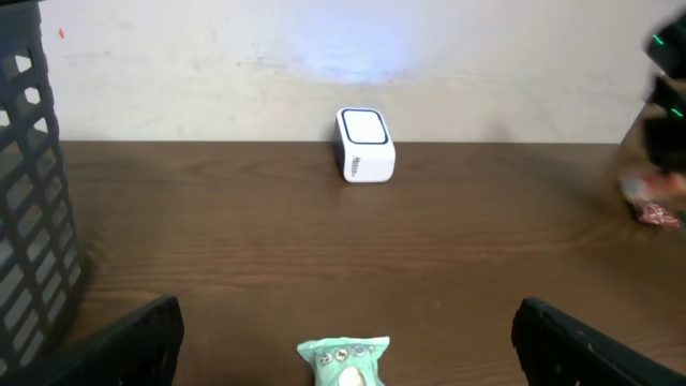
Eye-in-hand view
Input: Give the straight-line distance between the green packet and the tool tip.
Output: From the end effector fingertips to the green packet it is 23.8 cm.
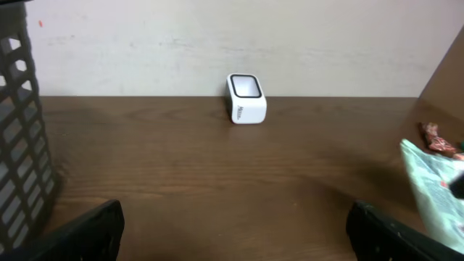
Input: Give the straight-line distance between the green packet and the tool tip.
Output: From the end effector fingertips to the green packet it is 25.7 cm.
